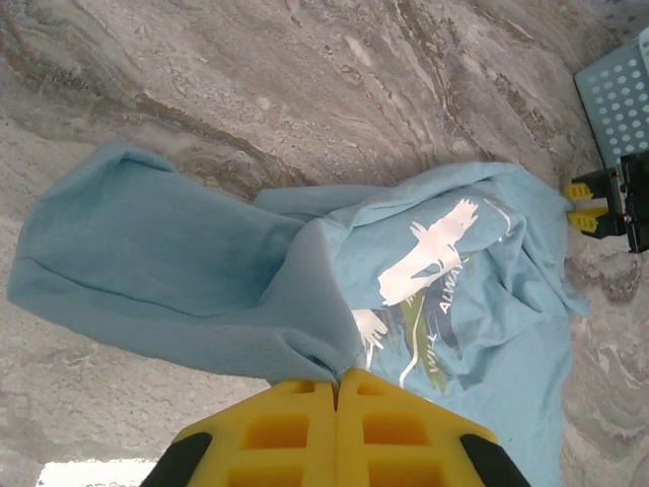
- Is distance camera to the table @ (x=305, y=91) smaller than 8.4 inches?
- No.
- What distance separates the light blue t-shirt @ (x=487, y=305) from the camera? Tell me briefly.
- The depth of the light blue t-shirt @ (x=487, y=305) is 15.8 inches.
- Say which is more distant from the camera: pixel (x=589, y=100) or pixel (x=386, y=328). Tell me briefly.
- From the camera's viewpoint, the farther of pixel (x=589, y=100) and pixel (x=386, y=328) is pixel (x=589, y=100).
- i need the depth for pixel (x=326, y=92)
Tell me briefly.
- Pixel (x=326, y=92) sits 13.4 inches from the camera.
- I wonder if pixel (x=149, y=386) is further away from the camera than pixel (x=326, y=370).
- Yes.
- How far back from the lens is pixel (x=250, y=292)? Tell me briefly.
- From the viewpoint of this photo, pixel (x=250, y=292) is 10.6 inches away.
- From the camera, how far is pixel (x=631, y=262)? Tell me briefly.
- From where the picture was taken, pixel (x=631, y=262) is about 23.0 inches away.
